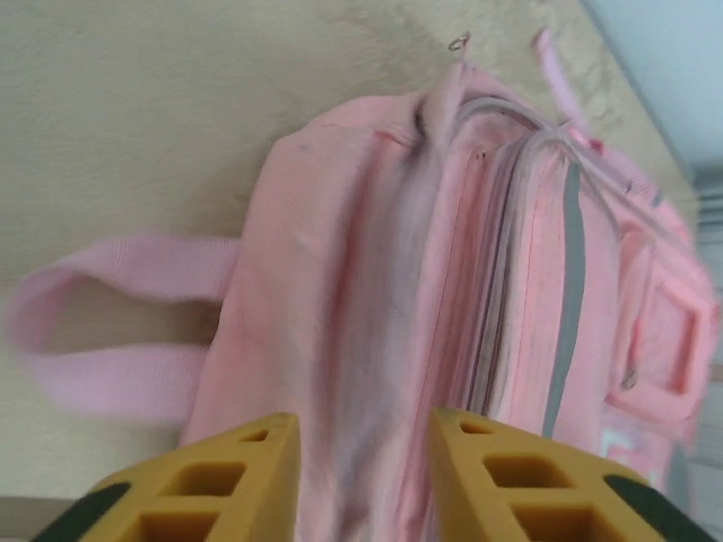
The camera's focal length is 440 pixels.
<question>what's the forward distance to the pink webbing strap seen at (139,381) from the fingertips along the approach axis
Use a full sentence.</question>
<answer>The fingertips would come level with the pink webbing strap seen at (139,381) after a forward move of 54 mm.</answer>
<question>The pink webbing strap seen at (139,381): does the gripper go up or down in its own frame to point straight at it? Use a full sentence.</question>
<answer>For pointing at the pink webbing strap seen at (139,381), the required vertical shift in the tool frame is down.</answer>
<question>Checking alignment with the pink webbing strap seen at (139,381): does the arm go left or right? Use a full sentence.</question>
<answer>To center on the pink webbing strap seen at (139,381), the arm must translate left.</answer>
